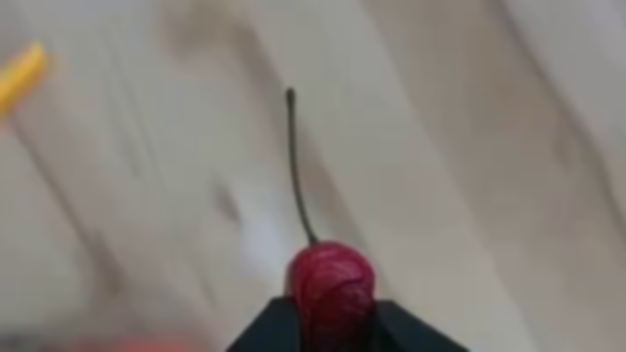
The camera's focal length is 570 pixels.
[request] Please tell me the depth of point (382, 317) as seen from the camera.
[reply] Approx. 9.5 cm
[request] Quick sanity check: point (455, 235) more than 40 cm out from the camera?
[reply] No
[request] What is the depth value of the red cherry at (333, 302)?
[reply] Approx. 10.1 cm
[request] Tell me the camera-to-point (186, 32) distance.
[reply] Approx. 25.7 cm
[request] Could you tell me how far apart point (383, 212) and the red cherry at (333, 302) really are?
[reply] Approx. 15.1 cm
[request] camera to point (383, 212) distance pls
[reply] Approx. 25.0 cm
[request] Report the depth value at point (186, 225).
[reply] Approx. 26.1 cm
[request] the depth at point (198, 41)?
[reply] Approx. 25.7 cm
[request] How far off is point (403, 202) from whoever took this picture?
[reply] Approx. 24.9 cm
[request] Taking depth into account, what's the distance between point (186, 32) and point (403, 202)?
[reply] Approx. 12.1 cm
